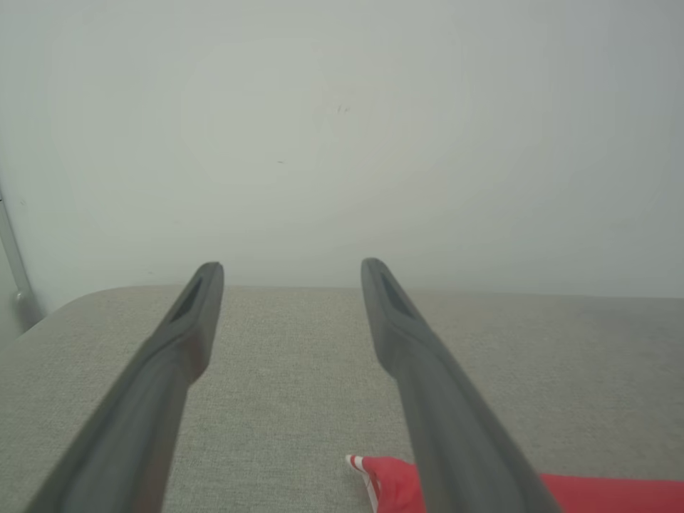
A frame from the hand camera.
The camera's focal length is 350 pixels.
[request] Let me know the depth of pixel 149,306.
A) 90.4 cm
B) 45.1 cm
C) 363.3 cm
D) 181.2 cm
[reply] B
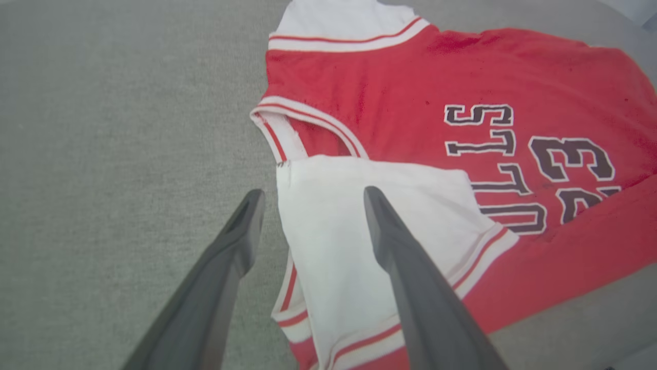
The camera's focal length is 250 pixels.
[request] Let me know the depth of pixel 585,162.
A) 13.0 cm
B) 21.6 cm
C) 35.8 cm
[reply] B
